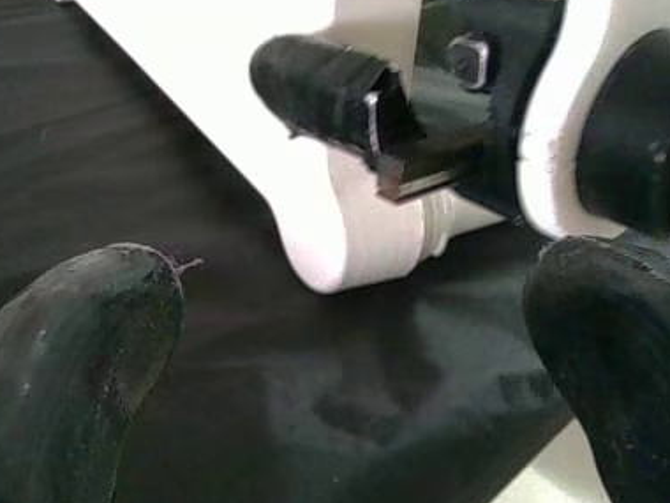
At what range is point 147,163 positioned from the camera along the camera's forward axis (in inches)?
15.84

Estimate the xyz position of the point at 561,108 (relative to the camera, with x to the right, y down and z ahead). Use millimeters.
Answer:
(46, -29, 149)

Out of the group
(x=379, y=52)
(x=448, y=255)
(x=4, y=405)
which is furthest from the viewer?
(x=448, y=255)

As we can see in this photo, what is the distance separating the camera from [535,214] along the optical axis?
0.16m

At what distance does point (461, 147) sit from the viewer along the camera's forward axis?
0.568 feet

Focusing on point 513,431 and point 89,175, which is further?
point 89,175

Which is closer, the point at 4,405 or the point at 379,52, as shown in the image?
the point at 4,405

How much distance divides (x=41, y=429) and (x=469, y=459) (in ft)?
0.67

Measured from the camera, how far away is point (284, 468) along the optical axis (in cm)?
23.2

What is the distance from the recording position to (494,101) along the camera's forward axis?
0.16m

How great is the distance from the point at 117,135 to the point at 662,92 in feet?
1.16

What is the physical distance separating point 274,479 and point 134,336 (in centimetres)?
16.1

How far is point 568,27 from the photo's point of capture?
0.486 feet

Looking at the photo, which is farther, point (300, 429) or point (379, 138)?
point (300, 429)

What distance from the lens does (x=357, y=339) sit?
11.15 inches

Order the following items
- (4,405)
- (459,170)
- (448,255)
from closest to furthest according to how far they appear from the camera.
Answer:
1. (4,405)
2. (459,170)
3. (448,255)

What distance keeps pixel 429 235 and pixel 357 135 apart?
11.1 cm

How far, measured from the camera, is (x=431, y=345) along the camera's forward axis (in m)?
0.28

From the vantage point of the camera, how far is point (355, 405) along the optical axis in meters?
0.26

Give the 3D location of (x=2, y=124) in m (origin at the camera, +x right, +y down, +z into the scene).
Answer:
(-0.212, -0.081, 0.443)

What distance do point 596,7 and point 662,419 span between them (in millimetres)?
98

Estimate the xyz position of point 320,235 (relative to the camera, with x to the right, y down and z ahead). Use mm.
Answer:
(-6, -6, 285)

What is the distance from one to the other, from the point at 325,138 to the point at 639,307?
0.463 ft
